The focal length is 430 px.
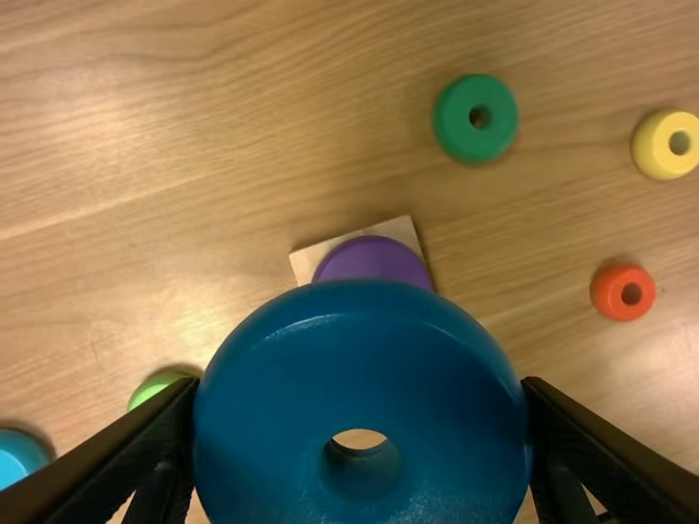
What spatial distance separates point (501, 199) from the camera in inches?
12.09

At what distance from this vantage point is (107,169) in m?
0.273

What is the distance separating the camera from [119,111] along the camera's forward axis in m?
0.271

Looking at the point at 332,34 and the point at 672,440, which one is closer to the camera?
the point at 332,34

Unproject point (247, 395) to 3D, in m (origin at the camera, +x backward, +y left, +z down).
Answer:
(-0.073, 0.018, 0.023)

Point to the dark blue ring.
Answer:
[362,360]

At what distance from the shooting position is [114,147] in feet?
0.894

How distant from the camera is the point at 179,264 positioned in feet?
0.936

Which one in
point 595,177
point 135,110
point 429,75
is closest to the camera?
point 135,110

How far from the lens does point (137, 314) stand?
0.285 m

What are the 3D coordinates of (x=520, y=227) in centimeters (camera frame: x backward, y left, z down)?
(-31.1, -12.2, -2.4)

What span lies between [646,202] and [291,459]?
0.348 m

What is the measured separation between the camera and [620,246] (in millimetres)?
322

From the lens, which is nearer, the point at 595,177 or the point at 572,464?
the point at 572,464

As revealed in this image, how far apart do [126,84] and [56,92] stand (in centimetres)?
4.2

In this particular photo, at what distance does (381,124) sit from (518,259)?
0.455 feet

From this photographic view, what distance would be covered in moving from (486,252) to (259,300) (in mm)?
165

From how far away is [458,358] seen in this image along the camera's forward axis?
2.78 inches
